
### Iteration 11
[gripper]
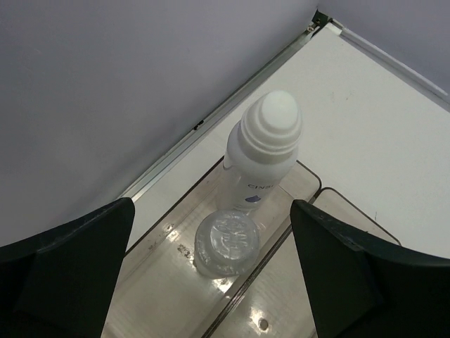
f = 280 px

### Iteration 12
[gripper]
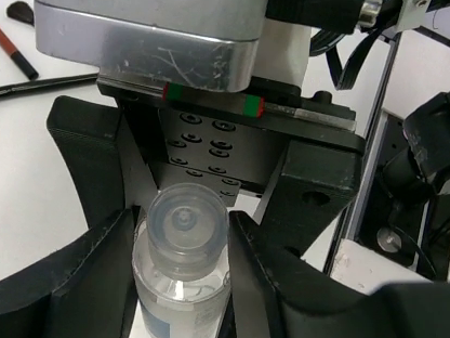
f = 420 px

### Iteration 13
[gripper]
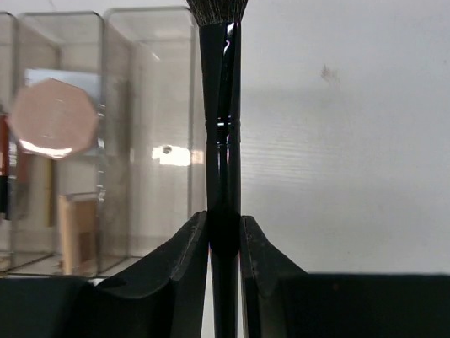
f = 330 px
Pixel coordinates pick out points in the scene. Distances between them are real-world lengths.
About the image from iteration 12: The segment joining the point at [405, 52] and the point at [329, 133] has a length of 0.61 metres.
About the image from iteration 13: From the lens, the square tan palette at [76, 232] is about 0.28 metres away.
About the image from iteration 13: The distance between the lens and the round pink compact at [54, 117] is 0.27 metres.
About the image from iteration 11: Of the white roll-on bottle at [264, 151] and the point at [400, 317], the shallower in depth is the point at [400, 317].
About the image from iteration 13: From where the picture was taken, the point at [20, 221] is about 0.35 metres away.
